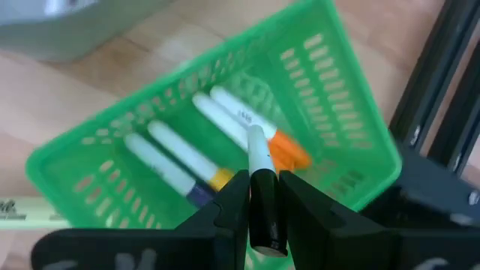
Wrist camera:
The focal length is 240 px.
**if the green slotted plastic basket at (329,89) stays where it is, does the gripper have to go left to line up with it? Reply YES or NO.**
NO

**Does moving the green slotted plastic basket at (329,89) to where the black cap at (261,187) is mean moving it farther from the camera or closer to the camera?**
closer

**If the robot picked up the black cap at (261,187), which way would it have to carry it in the image to reach the green slotted plastic basket at (329,89), down or up?**
up

